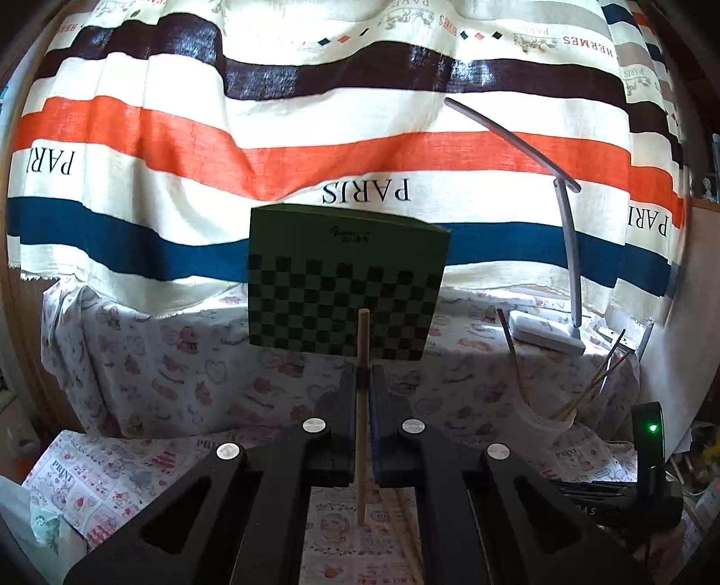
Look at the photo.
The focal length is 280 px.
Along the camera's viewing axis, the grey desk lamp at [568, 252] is thirty-one centimetres out.
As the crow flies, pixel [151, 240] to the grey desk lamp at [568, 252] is fifty-five centimetres.
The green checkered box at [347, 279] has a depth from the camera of twenty-four centimetres.
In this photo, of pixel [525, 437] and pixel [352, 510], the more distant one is pixel [525, 437].
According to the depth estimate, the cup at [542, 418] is twenty-five centimetres from the camera.
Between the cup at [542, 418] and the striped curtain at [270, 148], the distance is forty-three centimetres.
